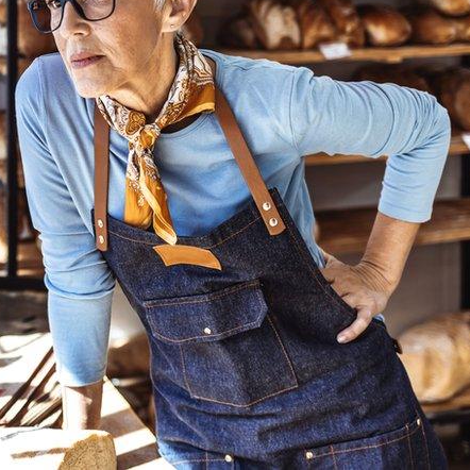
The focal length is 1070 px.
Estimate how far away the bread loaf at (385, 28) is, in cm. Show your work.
Edges: (361, 25), (411, 25)
Actual size ~ 15.8 cm
Apparent size = 411 - 361 = 50 px
Distance = focal length * actual size / apparent size = 1070 * 15.8 / 50 = 338.1 cm
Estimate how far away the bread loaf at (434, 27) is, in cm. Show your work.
Edges: (410, 26), (459, 26)
Actual size ~ 15.4 cm
Apparent size = 459 - 410 = 49 px
Distance = focal length * actual size / apparent size = 1070 * 15.4 / 49 = 336.3 cm
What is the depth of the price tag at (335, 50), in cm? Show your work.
Edges: (319, 52), (350, 49)
Actual size ~ 9.3 cm
Apparent size = sqrt((350 - 319)**2 + (52 - 49)**2) = 31 px
Distance = focal length * actual size / apparent size = 1070 * 9.3 / 31 = 321.0 cm
